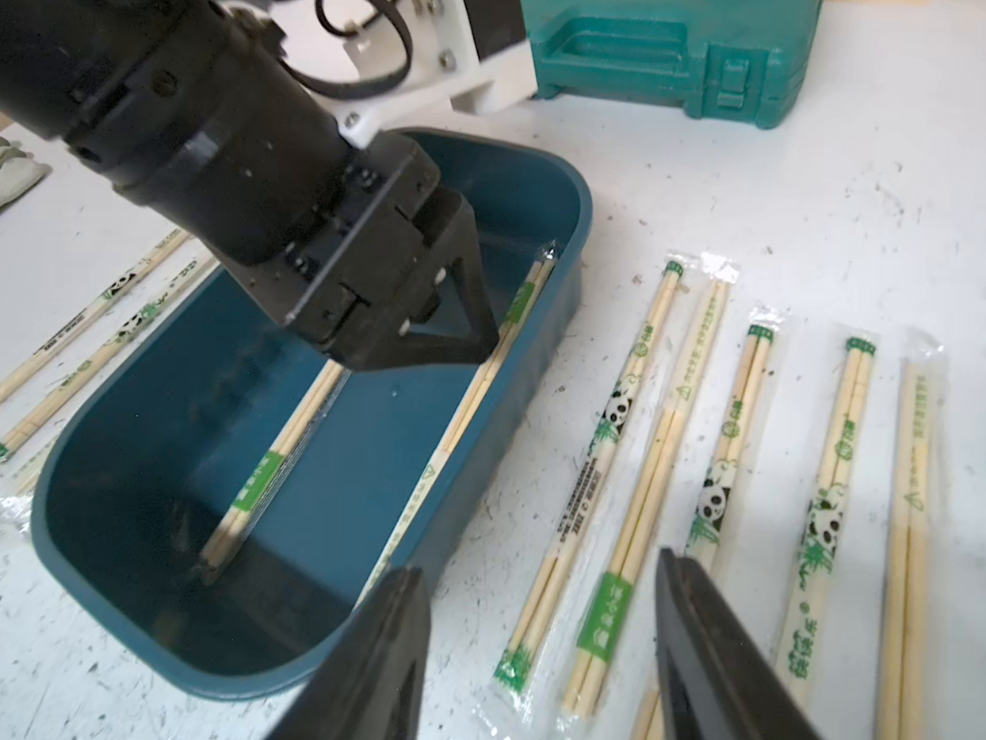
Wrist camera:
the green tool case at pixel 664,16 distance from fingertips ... 15 in.
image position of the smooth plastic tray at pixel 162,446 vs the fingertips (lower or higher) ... Higher.
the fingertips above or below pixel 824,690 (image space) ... Above.
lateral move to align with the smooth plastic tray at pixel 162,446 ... 7 in to the left.
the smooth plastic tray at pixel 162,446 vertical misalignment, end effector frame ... 4 in down.
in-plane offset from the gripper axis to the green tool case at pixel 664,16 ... 4 in to the right / 3 in up.
